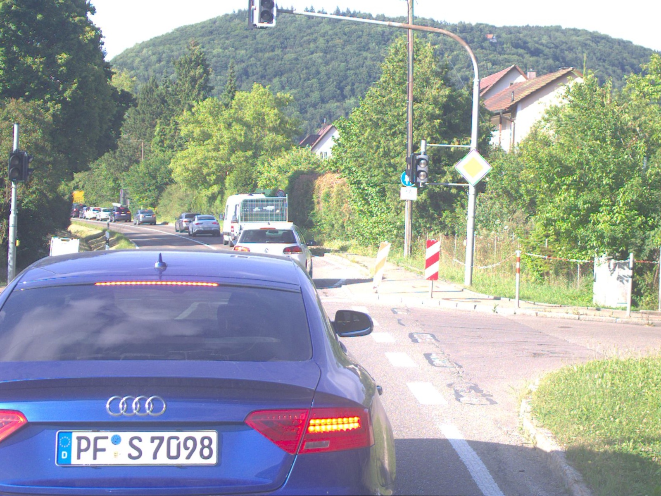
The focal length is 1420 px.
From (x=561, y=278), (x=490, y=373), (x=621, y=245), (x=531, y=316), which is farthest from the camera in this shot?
(x=561, y=278)

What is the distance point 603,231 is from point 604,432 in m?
18.0

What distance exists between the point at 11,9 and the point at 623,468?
63.1 meters

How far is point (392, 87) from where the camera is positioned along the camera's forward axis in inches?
2147

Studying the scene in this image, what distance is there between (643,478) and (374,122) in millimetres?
46790

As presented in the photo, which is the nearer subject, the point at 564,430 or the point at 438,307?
the point at 564,430

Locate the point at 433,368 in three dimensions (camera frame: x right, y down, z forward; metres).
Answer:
(1.08, 1.26, 14.90)

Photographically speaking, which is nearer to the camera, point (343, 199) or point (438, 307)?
point (438, 307)

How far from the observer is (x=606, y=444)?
911cm

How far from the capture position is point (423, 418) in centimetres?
1119

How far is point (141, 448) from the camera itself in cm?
456

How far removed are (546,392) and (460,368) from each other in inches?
110

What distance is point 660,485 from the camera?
812 centimetres

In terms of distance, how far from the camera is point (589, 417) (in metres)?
10.3

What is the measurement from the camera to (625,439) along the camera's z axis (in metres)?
9.30

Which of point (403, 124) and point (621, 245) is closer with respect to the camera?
point (621, 245)

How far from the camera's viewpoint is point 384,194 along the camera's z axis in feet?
192

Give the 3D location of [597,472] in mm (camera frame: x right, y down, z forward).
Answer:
(1564, 1304, 8288)

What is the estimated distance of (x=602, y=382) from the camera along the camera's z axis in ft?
38.7

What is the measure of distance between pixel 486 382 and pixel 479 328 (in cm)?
710

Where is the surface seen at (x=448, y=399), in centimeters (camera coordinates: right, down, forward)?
(102, 131, 1230)

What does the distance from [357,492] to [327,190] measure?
73.8 meters

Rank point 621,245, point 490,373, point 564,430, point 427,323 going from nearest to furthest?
point 564,430
point 490,373
point 427,323
point 621,245
